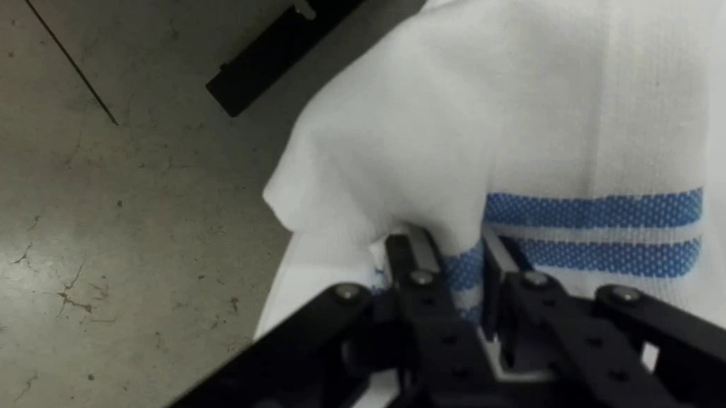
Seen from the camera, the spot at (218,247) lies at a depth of 96.7 cm.
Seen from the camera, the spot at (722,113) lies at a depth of 17.1 cm.
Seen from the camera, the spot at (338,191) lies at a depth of 16.3 cm.
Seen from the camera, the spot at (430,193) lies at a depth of 15.2 cm.
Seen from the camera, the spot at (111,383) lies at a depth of 104.0 cm.
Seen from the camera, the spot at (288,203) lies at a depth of 16.6 cm.
